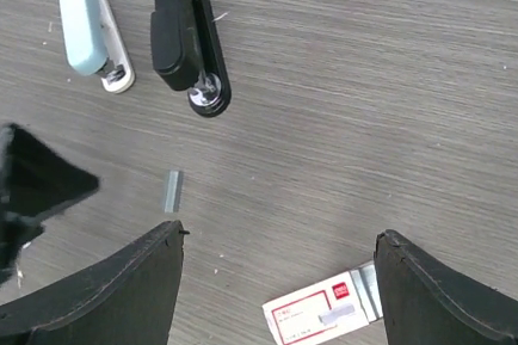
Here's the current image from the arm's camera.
Q1. How far away along the pointing direction is the stapler seen at column 186, row 55 from the gripper fingertips?
A1. 7.8 in

Q2. how far left-right is the stapler seen at column 186, row 55 relative to the hand
A2. Left by 2.7 in

